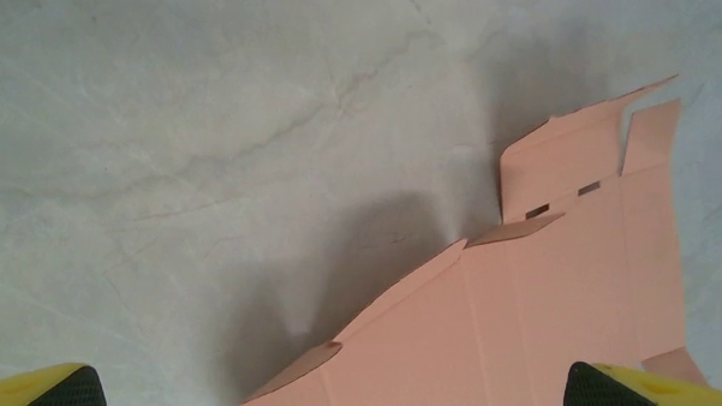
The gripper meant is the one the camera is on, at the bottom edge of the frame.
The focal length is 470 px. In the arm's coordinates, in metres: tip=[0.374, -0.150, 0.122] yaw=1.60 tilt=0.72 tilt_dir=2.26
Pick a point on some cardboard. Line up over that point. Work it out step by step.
Cardboard: at (431, 398)
Spot straight below the gripper: (178, 297)
Error right in the image ≈ 0.134 m
Error up in the image ≈ -0.072 m
Image right, in the arm's axes = (cos(yaw), sin(yaw)) = (cos(1.60), sin(1.60)) = (-0.029, 1.000)
Image up, in the arm's axes = (-sin(yaw), cos(yaw)) = (-1.000, -0.029)
Move = error right × image right + error up × image up = 0.134 × (-0.029, 1.000) + (-0.072) × (-1.000, -0.029) = (0.068, 0.136) m
New position = tip + move = (0.374, -0.150) + (0.068, 0.136) = (0.442, -0.014) m
Distance to move = √(0.068² + 0.136²) = 0.152 m
Already lined up (within 0.02 m)? 0.152 ≥ 0.02, so no
